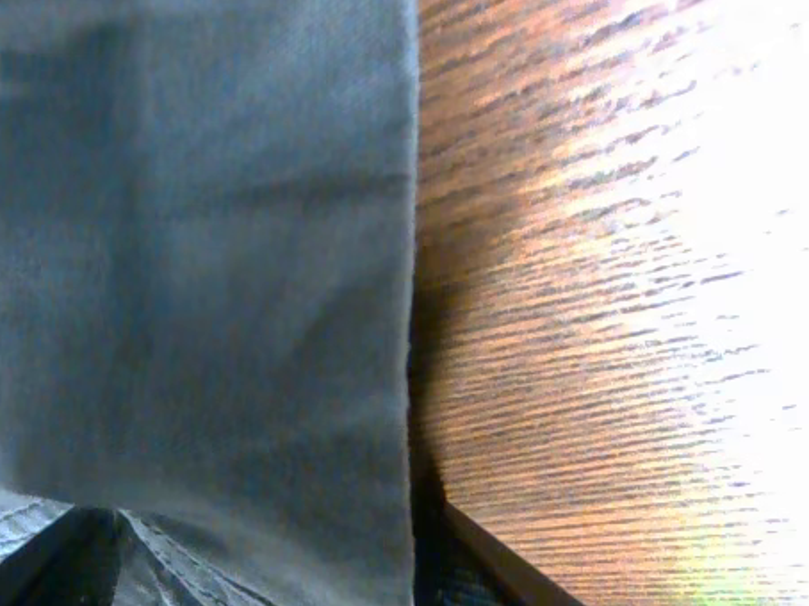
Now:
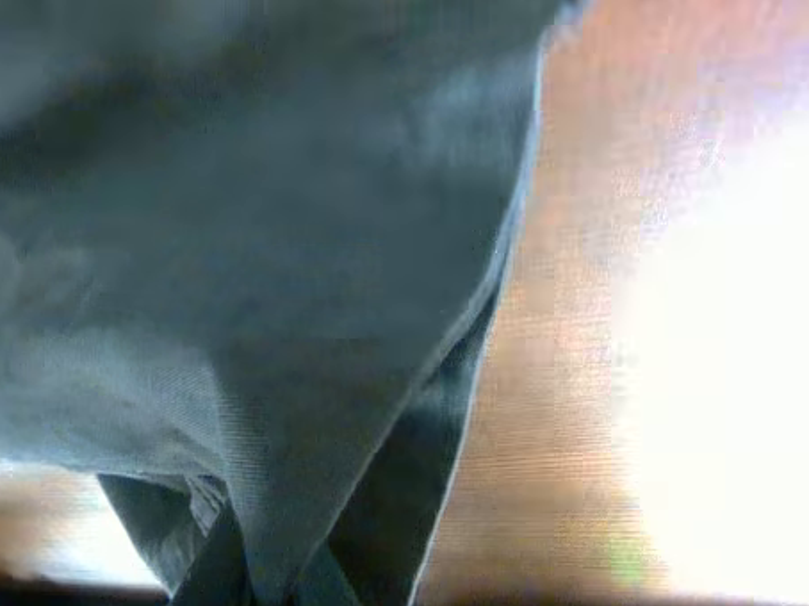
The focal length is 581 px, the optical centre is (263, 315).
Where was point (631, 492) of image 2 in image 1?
[774, 585]
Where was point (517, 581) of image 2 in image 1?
out of view
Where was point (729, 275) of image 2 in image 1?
out of view
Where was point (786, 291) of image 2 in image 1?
out of view
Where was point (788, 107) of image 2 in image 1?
out of view
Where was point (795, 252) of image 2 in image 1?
out of view
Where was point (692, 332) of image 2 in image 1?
out of view
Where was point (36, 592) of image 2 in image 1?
out of view
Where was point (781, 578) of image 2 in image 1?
out of view
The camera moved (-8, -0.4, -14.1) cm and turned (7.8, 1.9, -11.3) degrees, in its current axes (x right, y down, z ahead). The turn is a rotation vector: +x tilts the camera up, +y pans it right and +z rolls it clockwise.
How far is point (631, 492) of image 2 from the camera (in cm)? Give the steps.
Same point in image 1: (774, 585)
Lens distortion: small
Without the rotation = (774, 585) rotated by (-7.8, -1.9, 11.3) degrees = (710, 781)
Parallax in y = 781 - 492 = 289 px
Pixels from centre = 781 - 315 = 466 px
Depth = (focal length · move down - pixels from centre · move ahead) / parallax = (581 · (-0.4) - 466 · (-14.1)) / 289 = (-232.4 - (-6570.6)) / 289 = 6338.2 / 289 = 21.9 cm
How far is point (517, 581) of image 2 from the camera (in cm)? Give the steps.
Same point in image 1: out of view, so can't triangulate
Depth ≈ 25.3 cm
